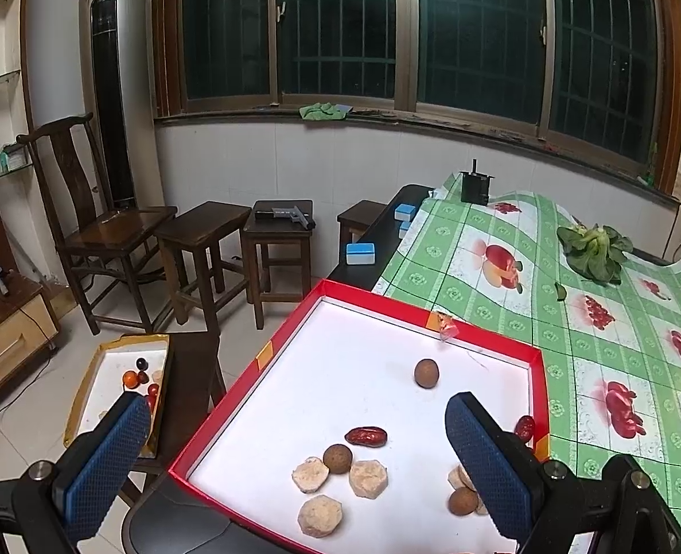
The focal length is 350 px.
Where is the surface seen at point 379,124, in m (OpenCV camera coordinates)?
(0.174, -0.634, 1.377)

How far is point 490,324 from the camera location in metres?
0.407

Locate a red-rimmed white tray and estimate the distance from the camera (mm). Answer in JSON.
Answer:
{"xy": [423, 314], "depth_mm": 359}

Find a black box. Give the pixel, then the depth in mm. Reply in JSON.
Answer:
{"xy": [475, 186], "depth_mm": 635}

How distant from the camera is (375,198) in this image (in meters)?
1.530

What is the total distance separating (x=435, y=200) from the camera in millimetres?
588

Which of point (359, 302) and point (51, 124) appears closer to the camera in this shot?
point (359, 302)

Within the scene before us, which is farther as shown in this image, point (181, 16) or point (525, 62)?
point (181, 16)

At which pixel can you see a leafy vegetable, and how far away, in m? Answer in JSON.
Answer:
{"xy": [595, 251], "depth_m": 0.530}

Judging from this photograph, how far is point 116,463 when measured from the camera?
0.222 ft

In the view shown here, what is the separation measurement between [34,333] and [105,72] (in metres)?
1.193

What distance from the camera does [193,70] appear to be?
5.186 feet

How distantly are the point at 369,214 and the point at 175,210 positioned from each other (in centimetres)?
83.3

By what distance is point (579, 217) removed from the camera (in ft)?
4.088

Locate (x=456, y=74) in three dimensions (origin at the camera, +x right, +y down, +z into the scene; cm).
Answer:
(52.9, -88.0, 130.9)

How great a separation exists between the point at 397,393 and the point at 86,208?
4.892 ft

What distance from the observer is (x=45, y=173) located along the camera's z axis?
1.031m

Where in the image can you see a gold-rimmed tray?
(113, 397)

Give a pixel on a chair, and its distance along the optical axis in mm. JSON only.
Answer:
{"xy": [96, 225], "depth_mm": 1267}

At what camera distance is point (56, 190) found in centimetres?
108.5

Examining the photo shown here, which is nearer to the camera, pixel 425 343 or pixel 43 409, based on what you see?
pixel 425 343

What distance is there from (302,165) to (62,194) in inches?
42.72
